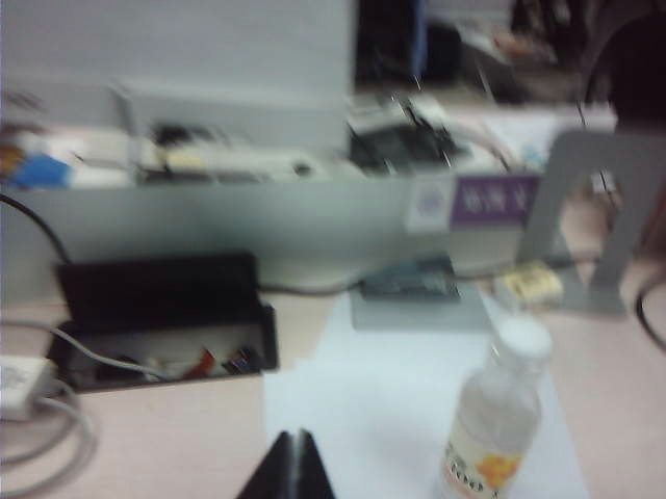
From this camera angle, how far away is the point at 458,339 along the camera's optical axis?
1.985 feet

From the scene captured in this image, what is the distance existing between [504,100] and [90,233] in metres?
3.447

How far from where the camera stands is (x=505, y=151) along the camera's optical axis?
103.5cm

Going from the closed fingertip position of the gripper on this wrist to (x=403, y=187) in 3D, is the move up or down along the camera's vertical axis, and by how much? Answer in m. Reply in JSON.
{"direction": "up", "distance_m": 0.118}

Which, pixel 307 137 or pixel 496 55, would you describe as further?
pixel 496 55

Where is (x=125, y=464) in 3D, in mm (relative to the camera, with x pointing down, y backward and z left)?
(205, -455, 207)

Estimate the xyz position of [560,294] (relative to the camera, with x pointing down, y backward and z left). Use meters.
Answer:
(0.061, -0.652, -0.300)

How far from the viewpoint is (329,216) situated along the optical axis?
2.008 ft

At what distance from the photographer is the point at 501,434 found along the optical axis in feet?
1.172

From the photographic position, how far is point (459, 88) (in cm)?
369.8

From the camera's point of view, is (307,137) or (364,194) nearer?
(364,194)

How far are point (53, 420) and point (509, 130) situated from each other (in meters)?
1.060

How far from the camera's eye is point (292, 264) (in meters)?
0.653

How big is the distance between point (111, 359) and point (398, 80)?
3609 mm

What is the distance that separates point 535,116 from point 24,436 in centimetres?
122.5

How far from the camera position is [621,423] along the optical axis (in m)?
0.520

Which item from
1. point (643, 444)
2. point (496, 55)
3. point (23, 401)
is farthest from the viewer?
point (496, 55)

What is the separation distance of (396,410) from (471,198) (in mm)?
287

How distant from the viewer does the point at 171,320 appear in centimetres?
60.7

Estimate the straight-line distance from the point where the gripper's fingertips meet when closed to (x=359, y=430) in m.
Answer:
0.428

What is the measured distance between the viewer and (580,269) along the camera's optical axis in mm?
731

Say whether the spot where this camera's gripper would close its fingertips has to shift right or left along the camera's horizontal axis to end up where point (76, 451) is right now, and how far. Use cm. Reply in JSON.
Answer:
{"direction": "left", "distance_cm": 24.8}

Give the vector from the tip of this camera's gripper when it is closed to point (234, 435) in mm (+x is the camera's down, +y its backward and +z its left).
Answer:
(151, -389, 100)

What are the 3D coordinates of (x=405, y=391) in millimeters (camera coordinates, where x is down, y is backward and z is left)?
(160, -538, -72)

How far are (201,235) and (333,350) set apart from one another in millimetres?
220

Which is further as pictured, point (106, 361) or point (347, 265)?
point (347, 265)

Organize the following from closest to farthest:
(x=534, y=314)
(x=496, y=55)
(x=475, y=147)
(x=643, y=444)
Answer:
1. (x=643, y=444)
2. (x=534, y=314)
3. (x=475, y=147)
4. (x=496, y=55)
